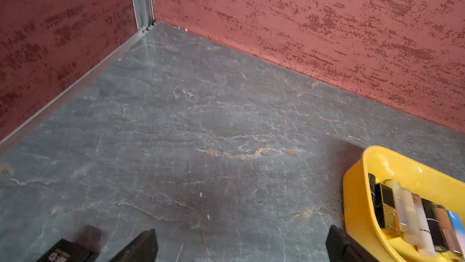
> Is the storage box at <418, 177> on the left or right of the gripper as seen in the photo?
Right
> For this image, determine the depth of the storage box at <418, 177>.
Approx. 29.6 centimeters
